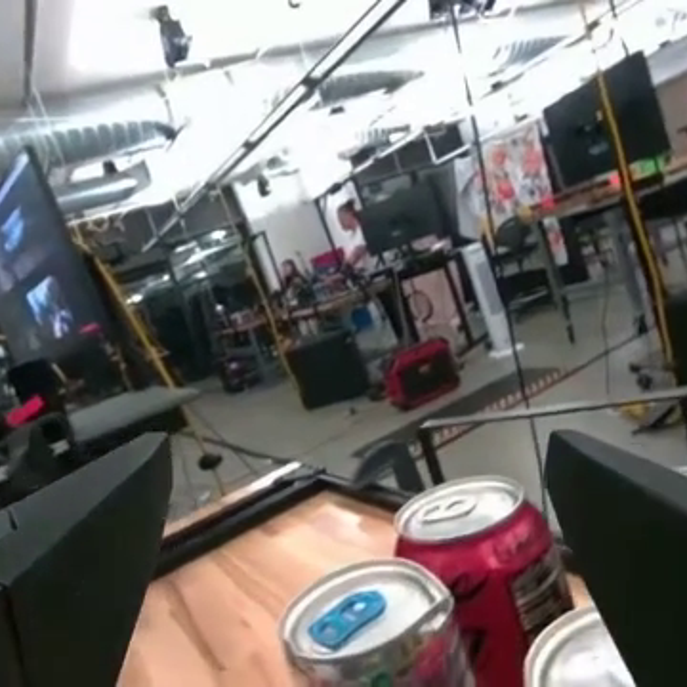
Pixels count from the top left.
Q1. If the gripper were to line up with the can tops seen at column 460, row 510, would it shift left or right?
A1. right

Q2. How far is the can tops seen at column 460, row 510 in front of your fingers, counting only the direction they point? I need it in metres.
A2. ~0.111 meters

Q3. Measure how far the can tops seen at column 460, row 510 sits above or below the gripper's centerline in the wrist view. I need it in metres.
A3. down 0.091 meters

